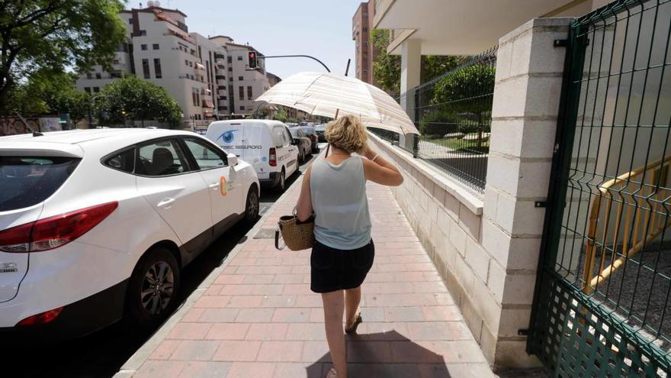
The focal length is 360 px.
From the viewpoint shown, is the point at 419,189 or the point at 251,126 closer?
the point at 419,189

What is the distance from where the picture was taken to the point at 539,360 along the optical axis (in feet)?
7.84

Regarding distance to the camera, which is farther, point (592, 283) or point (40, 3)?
point (40, 3)

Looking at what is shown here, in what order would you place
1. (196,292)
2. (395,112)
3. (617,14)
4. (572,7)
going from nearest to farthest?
(617,14)
(395,112)
(196,292)
(572,7)

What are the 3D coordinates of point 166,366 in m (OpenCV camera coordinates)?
(-1.26, 1.32, 2.69)

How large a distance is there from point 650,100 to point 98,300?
19.9 ft

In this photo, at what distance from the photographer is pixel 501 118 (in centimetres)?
246

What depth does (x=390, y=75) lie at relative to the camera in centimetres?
2809

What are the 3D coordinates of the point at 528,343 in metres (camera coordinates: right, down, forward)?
(1.30, 1.04, 2.43)

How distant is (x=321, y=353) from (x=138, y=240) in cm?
178

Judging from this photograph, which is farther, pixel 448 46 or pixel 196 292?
pixel 448 46

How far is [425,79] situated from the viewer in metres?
26.0

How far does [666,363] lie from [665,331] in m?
2.28

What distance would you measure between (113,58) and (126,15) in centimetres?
5872

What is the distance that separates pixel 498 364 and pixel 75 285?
2.98 metres

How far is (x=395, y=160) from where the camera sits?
809cm

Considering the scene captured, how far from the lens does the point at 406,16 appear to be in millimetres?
8859

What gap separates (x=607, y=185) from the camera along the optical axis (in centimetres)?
294

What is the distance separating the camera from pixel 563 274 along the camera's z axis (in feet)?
7.54

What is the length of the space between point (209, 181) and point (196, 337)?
6.76 feet

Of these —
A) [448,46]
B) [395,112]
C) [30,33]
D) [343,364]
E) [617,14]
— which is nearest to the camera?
[617,14]

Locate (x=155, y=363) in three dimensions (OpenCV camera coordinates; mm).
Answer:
(-1367, 1318, 2723)

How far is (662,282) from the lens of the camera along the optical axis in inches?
155
